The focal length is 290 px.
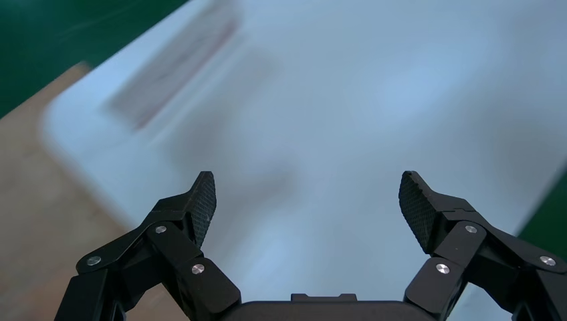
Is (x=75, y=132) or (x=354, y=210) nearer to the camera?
(x=75, y=132)

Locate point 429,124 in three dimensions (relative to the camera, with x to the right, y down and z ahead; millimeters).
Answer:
(211, -57, 421)

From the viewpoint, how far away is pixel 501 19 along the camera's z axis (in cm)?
46.4

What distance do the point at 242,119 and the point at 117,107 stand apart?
134mm

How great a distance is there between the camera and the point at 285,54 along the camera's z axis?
363mm

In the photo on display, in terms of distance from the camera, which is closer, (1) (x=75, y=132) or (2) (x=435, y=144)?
(1) (x=75, y=132)

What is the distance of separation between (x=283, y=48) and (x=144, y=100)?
17.5 cm

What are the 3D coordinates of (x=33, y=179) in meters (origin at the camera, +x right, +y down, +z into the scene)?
(-0.249, 0.016, 0.286)

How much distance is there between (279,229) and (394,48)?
0.969 feet

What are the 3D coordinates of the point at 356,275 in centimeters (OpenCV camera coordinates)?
(9.6, 14.8, 38.5)

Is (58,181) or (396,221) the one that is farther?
(396,221)

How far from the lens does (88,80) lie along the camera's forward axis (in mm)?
299

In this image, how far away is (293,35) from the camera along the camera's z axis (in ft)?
1.20

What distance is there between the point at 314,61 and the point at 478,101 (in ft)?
0.90

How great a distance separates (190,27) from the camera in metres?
0.33

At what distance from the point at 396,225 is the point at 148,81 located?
36.2 centimetres

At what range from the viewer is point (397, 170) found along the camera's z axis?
405mm

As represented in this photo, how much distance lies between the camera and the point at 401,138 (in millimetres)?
408

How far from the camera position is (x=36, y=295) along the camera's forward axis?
0.28m

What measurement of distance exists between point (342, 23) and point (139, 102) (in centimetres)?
27.2

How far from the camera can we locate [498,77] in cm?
45.6
